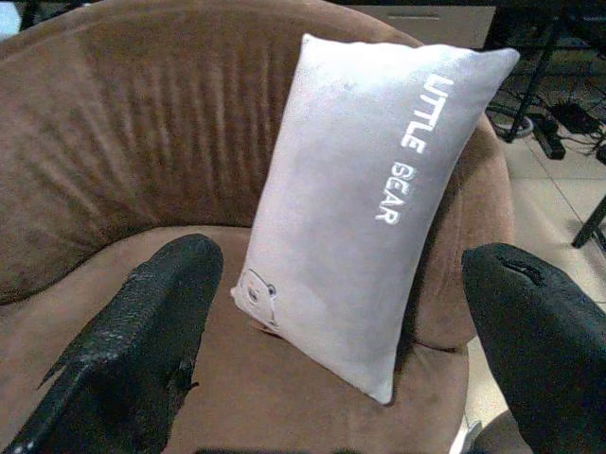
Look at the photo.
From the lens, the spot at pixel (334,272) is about 17.6 inches away.
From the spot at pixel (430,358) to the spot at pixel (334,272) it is 8.6 inches.
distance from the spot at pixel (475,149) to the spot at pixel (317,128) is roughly 7.7 inches
